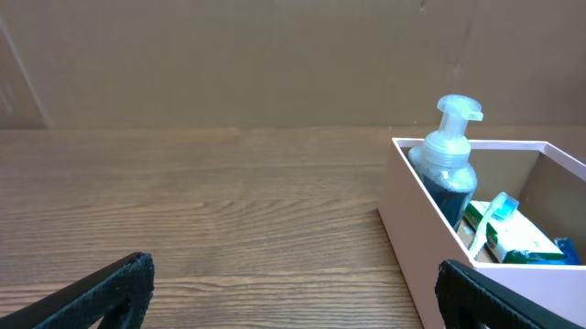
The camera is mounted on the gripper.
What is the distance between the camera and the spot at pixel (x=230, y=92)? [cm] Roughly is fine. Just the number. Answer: 57
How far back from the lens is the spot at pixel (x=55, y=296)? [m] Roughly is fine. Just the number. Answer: 0.06
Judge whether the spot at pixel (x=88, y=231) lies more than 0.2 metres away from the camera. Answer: yes
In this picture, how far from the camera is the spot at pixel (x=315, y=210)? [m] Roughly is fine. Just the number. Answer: 0.39
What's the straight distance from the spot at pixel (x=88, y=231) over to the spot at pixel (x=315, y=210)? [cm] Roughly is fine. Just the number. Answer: 27
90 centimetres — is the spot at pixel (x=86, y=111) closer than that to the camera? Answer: yes
